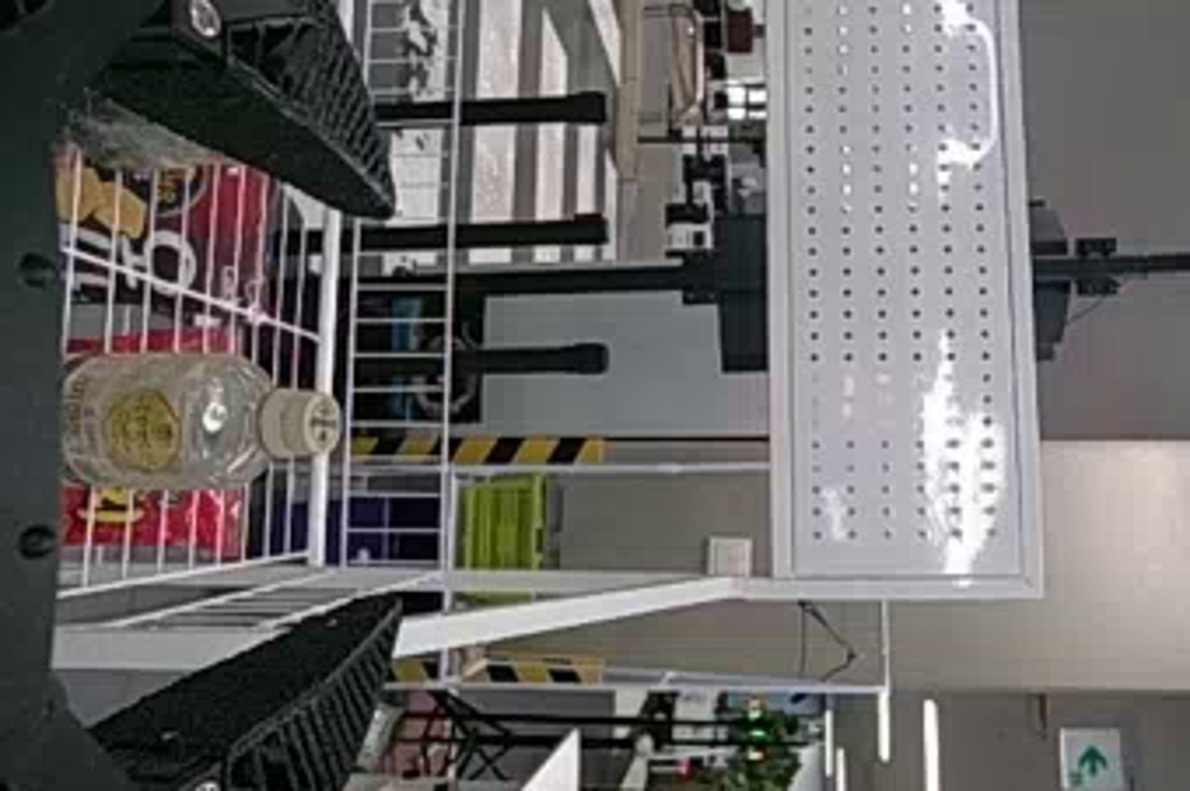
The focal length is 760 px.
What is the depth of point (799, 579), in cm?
54.2
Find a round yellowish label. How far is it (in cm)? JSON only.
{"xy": [145, 428], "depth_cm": 31.3}
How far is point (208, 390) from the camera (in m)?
0.322
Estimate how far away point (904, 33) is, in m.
0.603
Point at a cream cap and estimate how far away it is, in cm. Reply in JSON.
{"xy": [299, 421], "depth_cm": 33.5}
